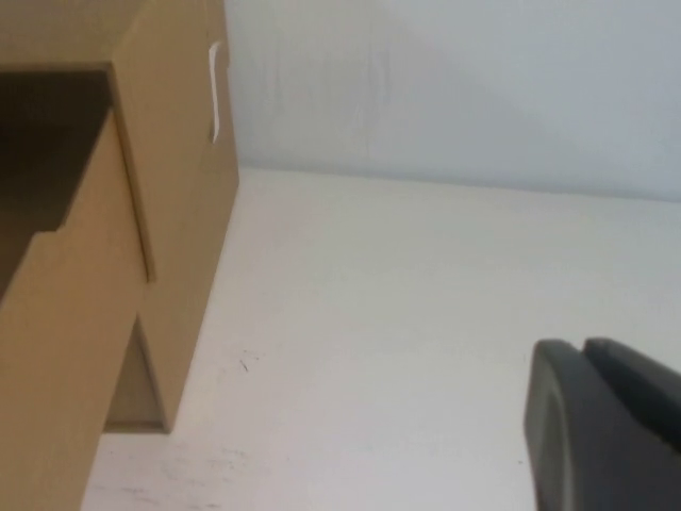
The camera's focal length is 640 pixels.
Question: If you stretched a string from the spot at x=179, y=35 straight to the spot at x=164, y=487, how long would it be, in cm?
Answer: 31.2 centimetres.

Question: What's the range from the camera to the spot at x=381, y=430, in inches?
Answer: 18.7 inches.

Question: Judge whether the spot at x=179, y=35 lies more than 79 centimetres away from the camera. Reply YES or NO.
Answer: NO.

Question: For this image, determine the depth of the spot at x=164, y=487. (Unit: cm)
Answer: 44.2 centimetres.

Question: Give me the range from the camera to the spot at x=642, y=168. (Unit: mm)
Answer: 684 millimetres.

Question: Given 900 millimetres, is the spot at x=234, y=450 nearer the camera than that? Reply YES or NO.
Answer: YES.

